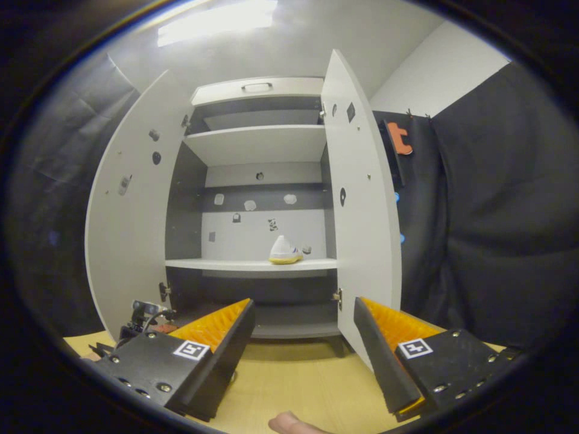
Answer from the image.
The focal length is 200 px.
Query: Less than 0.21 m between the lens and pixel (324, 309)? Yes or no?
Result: No.
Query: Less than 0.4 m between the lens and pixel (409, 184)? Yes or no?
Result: No.
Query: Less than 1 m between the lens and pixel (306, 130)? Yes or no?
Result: Yes.
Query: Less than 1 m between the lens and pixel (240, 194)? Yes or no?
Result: Yes.
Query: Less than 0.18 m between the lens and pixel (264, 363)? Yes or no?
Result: No.
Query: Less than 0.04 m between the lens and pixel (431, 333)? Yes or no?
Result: No.
